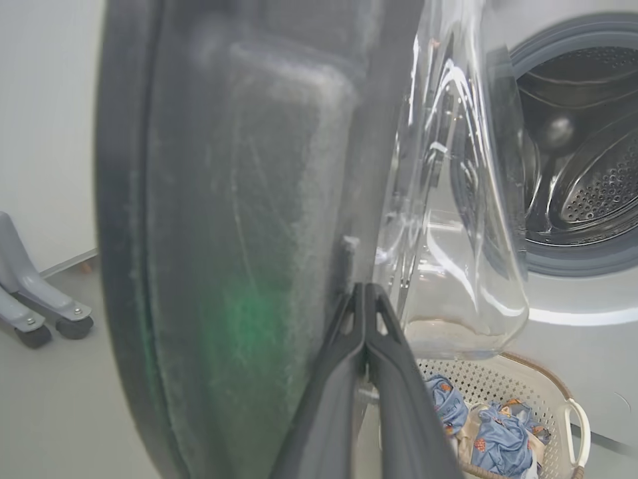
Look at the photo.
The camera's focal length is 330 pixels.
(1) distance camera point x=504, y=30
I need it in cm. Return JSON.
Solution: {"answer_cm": 36.2}
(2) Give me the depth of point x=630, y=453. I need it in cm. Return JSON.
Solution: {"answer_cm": 48.2}
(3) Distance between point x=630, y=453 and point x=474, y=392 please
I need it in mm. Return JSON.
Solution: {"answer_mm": 305}
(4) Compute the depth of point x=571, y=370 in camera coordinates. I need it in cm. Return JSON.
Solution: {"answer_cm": 47.2}
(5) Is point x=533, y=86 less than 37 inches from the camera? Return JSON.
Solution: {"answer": true}
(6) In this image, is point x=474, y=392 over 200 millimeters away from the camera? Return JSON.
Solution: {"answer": true}
